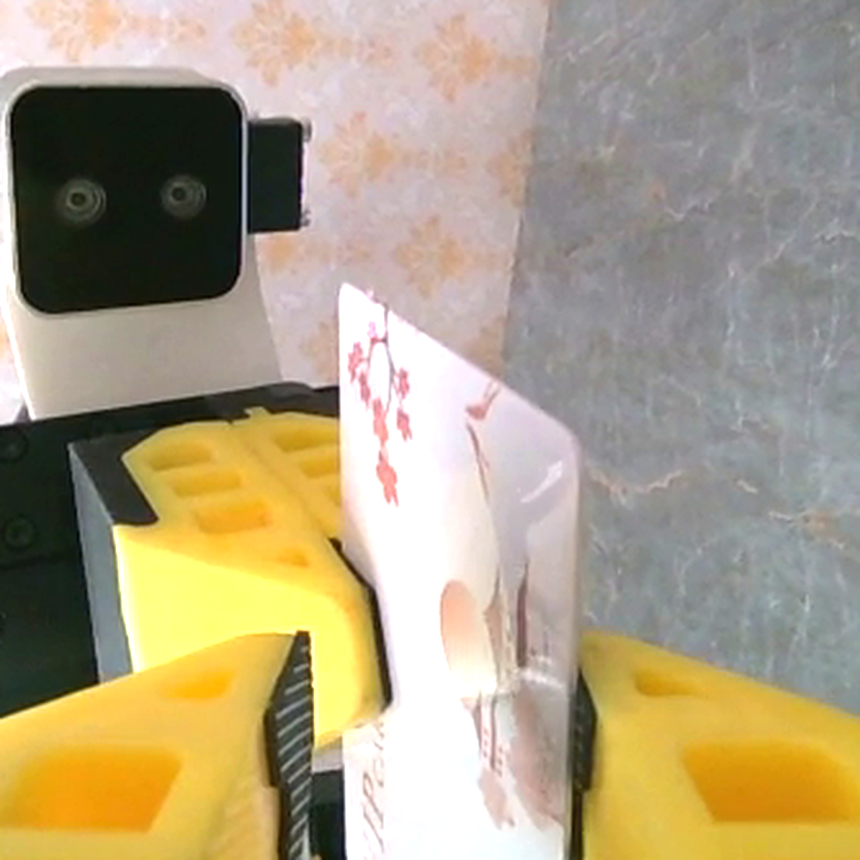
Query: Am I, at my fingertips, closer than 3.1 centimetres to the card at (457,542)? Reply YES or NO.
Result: YES
